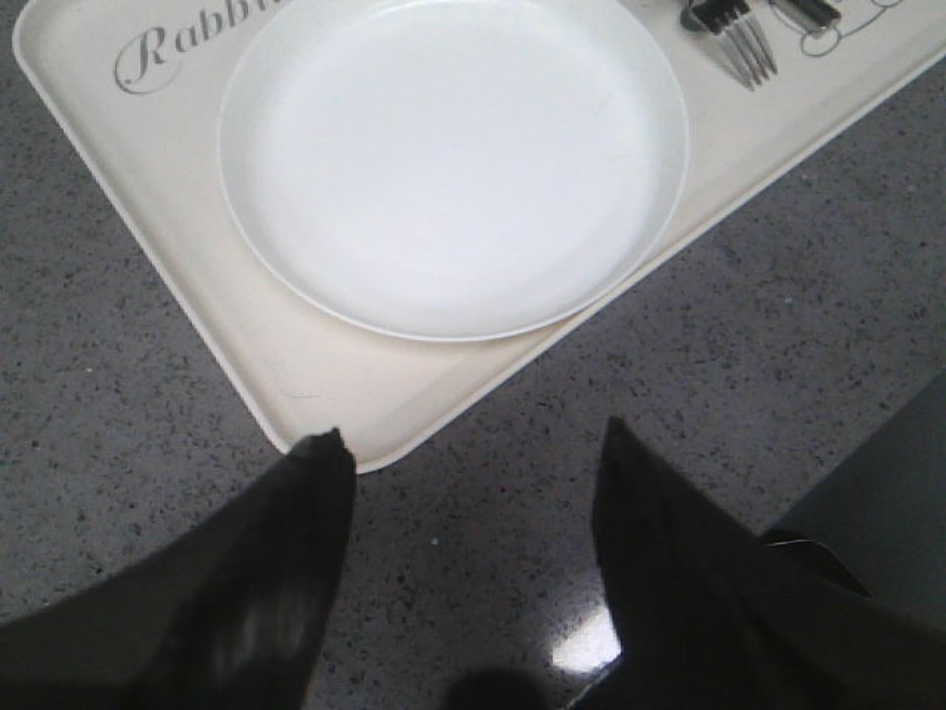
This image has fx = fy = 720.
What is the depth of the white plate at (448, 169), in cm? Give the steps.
Physical span: about 18.3 cm
Edges: (222, 170), (685, 170)
Apparent span = 685 - 222 = 463 px
Distance from the camera = focal length * physical span / apparent span = 720 * 18.3 / 463 = 28.5 cm
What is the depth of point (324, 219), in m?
0.295
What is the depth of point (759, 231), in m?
0.298
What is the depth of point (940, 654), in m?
0.065
